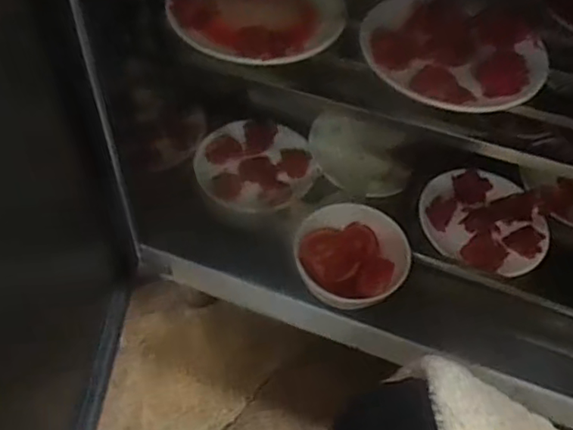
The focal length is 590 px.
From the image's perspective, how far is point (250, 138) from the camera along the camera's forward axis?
88.8cm

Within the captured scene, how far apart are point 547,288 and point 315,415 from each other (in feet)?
1.216

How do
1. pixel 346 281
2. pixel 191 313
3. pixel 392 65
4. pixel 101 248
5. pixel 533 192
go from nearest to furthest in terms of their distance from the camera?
pixel 392 65
pixel 101 248
pixel 346 281
pixel 533 192
pixel 191 313

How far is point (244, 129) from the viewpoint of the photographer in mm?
897

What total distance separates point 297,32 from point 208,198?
313 mm

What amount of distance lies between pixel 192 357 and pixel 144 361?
79 mm

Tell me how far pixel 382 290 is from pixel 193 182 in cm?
28.2

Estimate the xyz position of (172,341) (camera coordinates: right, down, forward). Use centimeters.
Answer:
(-18.0, 19.8, 93.9)

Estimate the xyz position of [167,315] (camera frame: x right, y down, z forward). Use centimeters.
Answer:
(-18.9, 16.0, 95.0)

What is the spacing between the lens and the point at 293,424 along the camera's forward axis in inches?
33.49

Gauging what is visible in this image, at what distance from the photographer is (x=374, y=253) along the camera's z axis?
0.733m

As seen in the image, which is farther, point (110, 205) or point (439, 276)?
point (439, 276)

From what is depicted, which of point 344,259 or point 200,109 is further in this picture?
point 200,109

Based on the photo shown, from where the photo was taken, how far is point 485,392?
516mm

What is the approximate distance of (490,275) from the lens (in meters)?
0.757

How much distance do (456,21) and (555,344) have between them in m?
0.412

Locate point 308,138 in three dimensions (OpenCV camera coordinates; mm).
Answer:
(33, -114, 890)

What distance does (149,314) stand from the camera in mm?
936

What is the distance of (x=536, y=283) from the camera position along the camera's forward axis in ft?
2.463

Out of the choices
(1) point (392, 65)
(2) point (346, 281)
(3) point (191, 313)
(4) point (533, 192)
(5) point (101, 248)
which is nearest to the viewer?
(1) point (392, 65)

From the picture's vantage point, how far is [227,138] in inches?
34.87

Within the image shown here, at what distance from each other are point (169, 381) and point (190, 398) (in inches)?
1.53

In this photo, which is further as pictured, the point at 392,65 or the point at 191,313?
the point at 191,313
